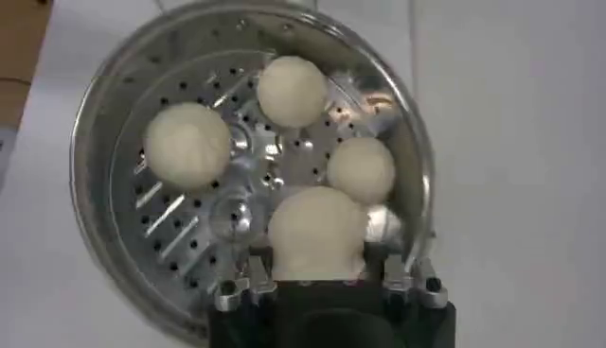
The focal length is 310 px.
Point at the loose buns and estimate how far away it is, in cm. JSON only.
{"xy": [187, 147], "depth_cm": 25.8}
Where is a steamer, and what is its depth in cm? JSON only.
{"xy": [96, 123], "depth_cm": 22.0}
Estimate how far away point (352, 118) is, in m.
0.36
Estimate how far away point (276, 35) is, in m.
0.32
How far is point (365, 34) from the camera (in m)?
0.60
